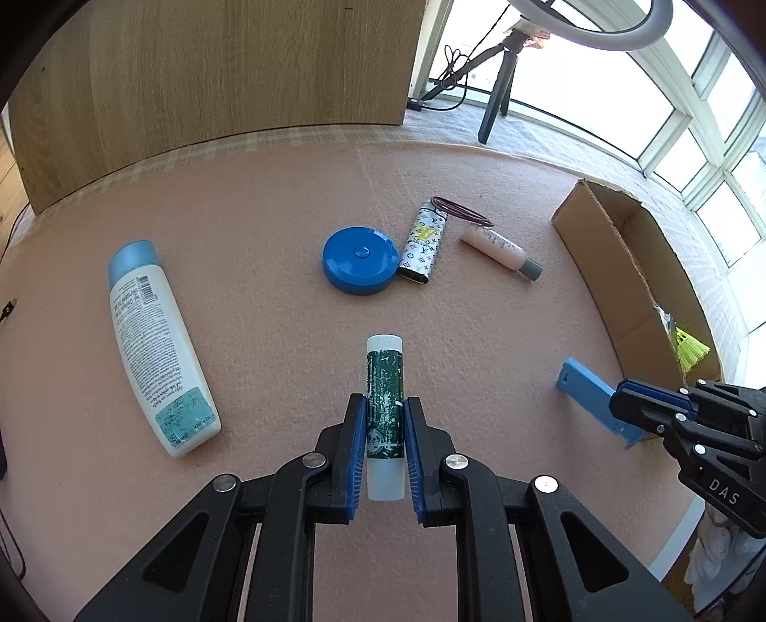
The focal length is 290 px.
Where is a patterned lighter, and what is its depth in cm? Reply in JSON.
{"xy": [419, 255], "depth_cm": 19.8}
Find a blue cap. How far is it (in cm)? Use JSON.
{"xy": [360, 260], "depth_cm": 18.4}
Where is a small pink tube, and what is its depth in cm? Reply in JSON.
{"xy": [482, 238], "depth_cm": 21.2}
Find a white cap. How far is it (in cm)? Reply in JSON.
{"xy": [384, 472], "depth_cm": 10.6}
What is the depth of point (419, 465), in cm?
8.1
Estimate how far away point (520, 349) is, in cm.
19.3
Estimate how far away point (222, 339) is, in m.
0.158
